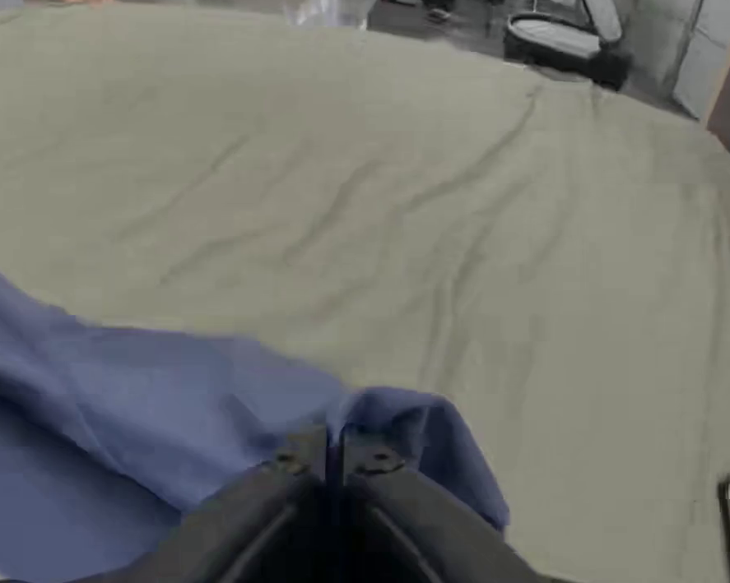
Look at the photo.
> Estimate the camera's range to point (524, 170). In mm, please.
554
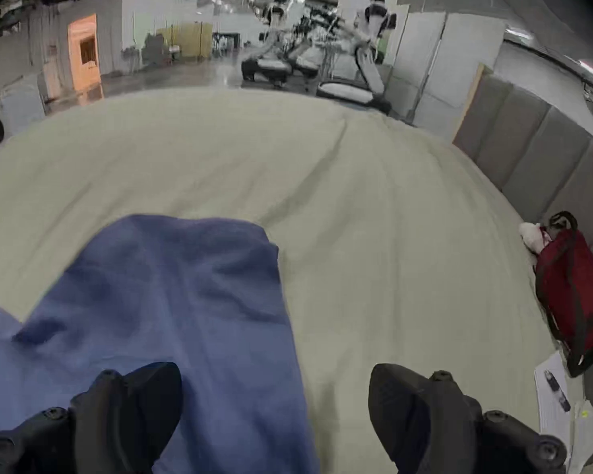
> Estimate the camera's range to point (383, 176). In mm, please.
329
